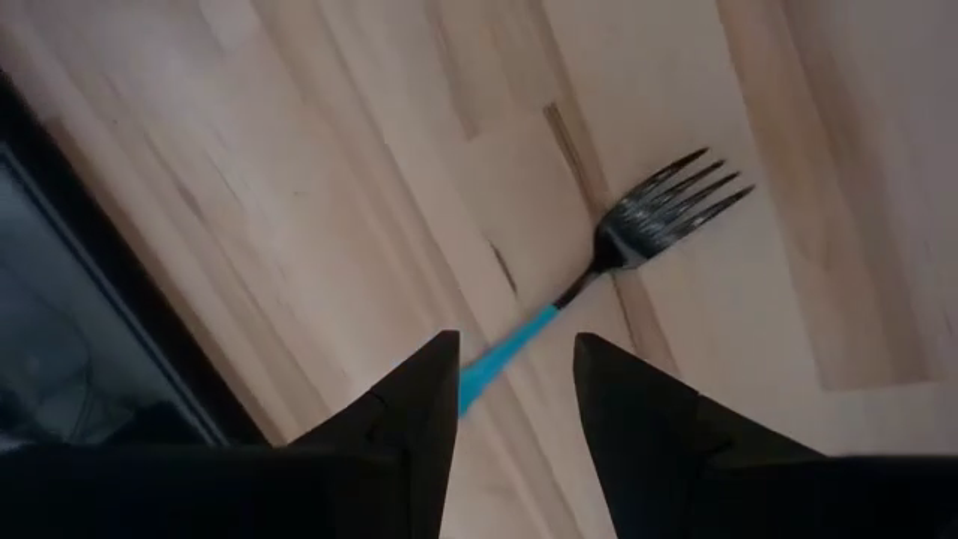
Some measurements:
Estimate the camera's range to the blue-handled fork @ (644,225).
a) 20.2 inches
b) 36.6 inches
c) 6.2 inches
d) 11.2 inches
c)
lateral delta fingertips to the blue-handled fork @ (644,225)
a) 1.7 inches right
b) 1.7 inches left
a)
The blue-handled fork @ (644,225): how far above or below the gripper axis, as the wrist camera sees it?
0.7 inches up.
